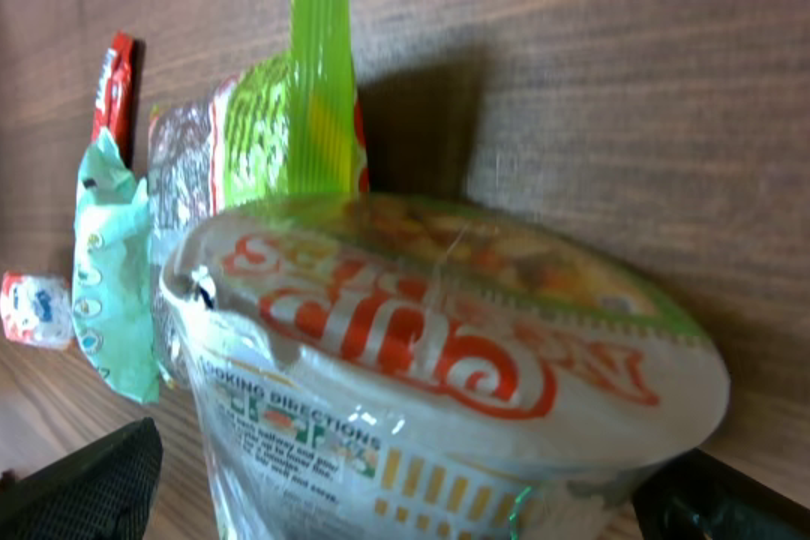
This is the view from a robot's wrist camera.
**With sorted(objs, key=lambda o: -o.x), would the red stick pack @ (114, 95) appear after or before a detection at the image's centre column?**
after

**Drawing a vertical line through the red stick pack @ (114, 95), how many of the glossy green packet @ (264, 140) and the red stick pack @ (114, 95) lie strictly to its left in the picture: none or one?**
none

